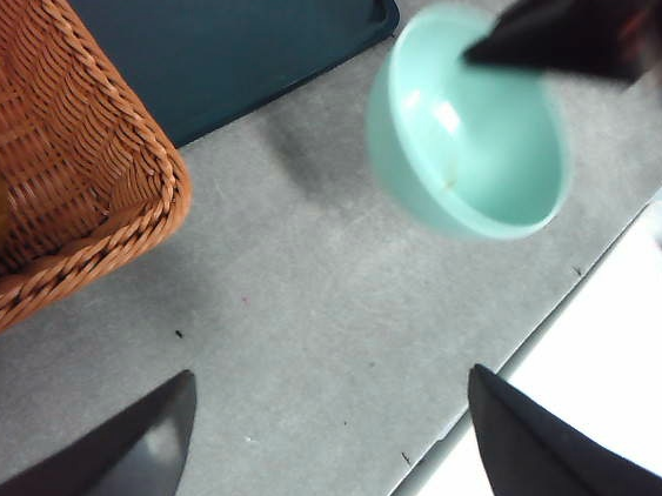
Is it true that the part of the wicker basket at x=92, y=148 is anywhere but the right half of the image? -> Yes.
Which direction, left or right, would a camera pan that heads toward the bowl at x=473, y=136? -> Right.
